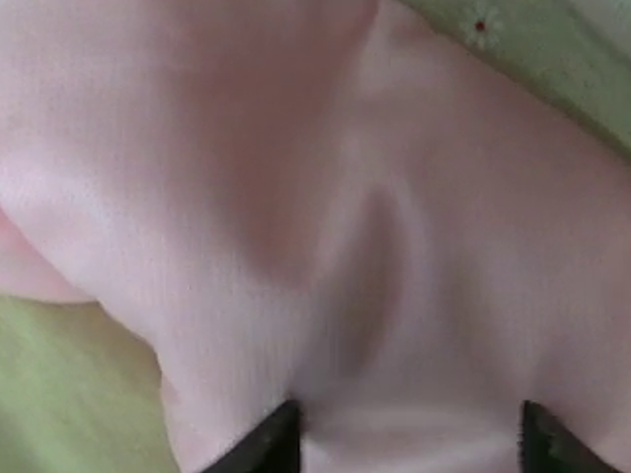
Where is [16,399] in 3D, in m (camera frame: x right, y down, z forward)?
(-0.069, 0.038, 0.186)

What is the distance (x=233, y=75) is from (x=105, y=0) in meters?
0.026

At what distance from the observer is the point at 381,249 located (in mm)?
145

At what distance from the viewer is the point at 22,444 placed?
0.609 feet

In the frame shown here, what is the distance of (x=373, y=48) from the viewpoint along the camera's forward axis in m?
0.170

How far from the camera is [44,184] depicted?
145mm

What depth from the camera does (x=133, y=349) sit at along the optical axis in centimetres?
18.7

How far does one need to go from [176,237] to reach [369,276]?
35mm

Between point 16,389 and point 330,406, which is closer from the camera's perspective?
point 330,406

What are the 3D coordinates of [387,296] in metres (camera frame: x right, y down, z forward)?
(0.014, 0.011, 0.144)

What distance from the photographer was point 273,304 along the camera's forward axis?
0.139m

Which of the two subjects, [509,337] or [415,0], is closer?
[509,337]

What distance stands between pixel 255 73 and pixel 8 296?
0.082 meters

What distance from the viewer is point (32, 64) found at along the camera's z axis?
14.8 cm

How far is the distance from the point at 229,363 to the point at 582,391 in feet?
0.220

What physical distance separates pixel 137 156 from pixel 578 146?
8.7cm

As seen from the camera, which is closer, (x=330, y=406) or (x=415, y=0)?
(x=330, y=406)

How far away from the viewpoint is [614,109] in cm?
16.4

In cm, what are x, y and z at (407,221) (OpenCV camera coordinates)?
(1.8, -0.3, 14.6)

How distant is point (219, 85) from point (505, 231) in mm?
60

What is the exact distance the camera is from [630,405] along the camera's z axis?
0.460ft
